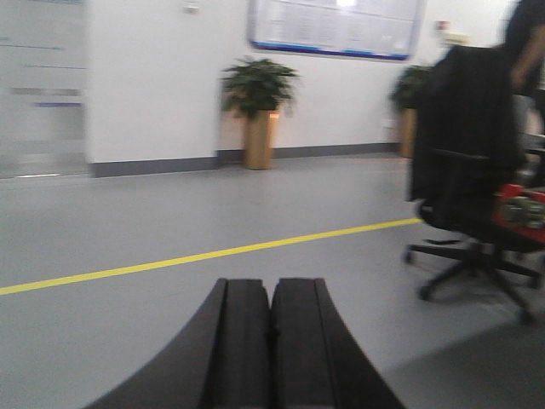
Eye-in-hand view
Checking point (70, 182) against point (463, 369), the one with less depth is point (463, 369).
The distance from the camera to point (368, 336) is 5.2 feet.
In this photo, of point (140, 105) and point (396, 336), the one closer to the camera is point (396, 336).
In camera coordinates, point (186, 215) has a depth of 8.6 feet.
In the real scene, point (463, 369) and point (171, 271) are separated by 4.1 feet, point to point.
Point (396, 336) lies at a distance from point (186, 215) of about 4.9 feet.
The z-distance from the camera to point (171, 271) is 6.4 feet.
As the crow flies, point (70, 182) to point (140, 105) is 2.6 feet.
